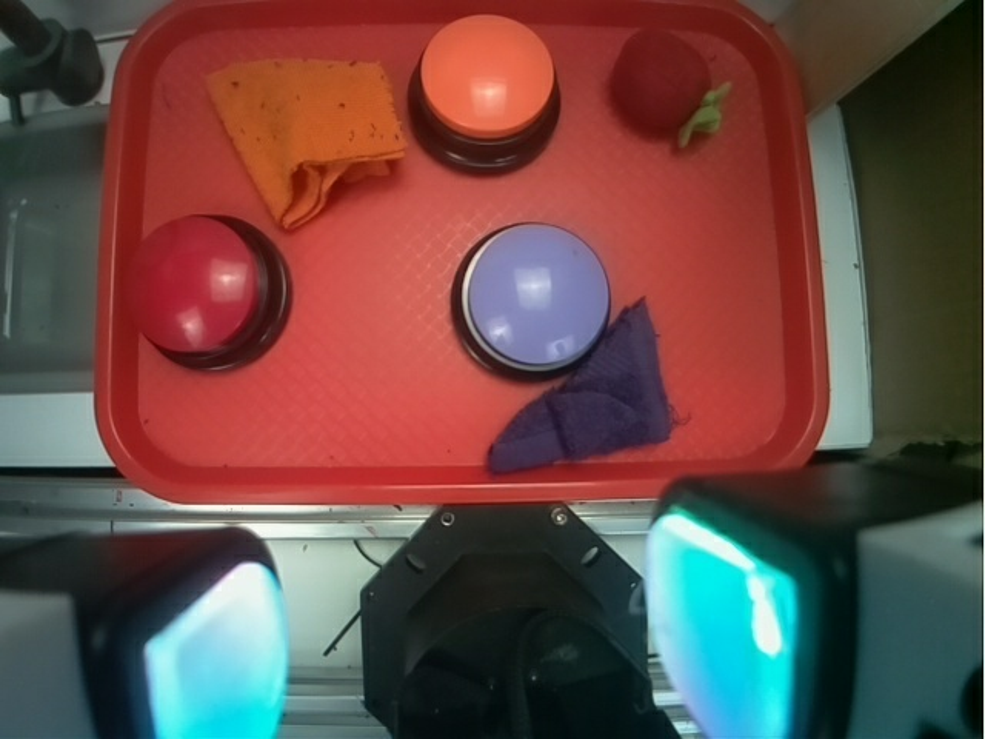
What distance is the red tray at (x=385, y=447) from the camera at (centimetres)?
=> Its depth is about 29.4 centimetres.
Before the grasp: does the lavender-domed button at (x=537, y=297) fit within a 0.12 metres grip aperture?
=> Yes.
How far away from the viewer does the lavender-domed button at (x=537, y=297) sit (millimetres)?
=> The depth is 268 millimetres.
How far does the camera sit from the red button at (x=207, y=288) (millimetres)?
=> It's about 264 millimetres away.
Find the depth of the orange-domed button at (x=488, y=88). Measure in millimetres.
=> Roughly 275 millimetres.
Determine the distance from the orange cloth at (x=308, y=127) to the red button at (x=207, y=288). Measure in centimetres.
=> Somewhere around 10.1 centimetres.
